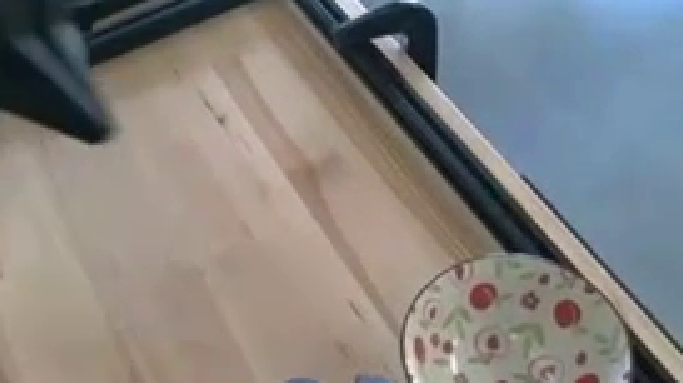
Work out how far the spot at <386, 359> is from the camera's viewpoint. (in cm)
I'd say 49.5cm.
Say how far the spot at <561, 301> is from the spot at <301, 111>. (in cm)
Estimated: 25.6cm.
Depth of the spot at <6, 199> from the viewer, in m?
I'd say 0.588m.
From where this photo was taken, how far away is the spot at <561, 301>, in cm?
It's about 47.3cm away.
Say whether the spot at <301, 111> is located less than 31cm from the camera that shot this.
no
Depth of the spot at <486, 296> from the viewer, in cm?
48.3cm, roughly.
